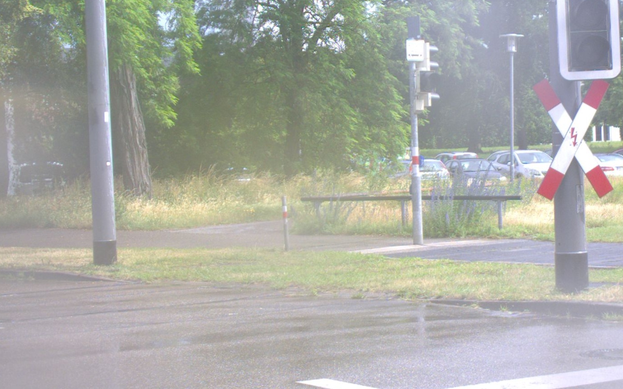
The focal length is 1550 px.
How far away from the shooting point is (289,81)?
4150 centimetres

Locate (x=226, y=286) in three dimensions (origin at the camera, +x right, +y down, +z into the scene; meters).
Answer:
(-1.07, 1.16, 19.67)

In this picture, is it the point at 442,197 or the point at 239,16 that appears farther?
the point at 239,16

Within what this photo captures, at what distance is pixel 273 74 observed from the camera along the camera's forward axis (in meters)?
44.5

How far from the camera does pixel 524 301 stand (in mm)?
15630

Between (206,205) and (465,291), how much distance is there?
61.5ft

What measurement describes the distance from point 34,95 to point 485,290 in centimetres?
2827

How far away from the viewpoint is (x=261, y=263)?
2296 cm

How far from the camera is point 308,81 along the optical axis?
44817 millimetres

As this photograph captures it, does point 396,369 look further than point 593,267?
No

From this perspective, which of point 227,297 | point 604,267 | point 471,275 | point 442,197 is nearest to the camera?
point 227,297

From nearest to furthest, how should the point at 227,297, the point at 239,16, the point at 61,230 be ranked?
the point at 227,297, the point at 61,230, the point at 239,16

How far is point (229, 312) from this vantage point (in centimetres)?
1585

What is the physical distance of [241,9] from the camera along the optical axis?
4178 centimetres

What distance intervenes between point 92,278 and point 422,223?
9490mm

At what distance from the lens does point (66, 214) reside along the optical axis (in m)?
34.5

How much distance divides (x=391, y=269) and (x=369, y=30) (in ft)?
72.4

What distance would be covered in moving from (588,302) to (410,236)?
1325cm

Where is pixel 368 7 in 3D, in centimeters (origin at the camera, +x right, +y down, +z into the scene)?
(149, -488, 4064)

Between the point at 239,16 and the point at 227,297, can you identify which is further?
the point at 239,16

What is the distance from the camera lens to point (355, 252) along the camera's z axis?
2421 centimetres

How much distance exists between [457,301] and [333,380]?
5.77 meters

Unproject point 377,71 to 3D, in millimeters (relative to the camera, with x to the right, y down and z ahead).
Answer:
(1890, -3470, 44119)
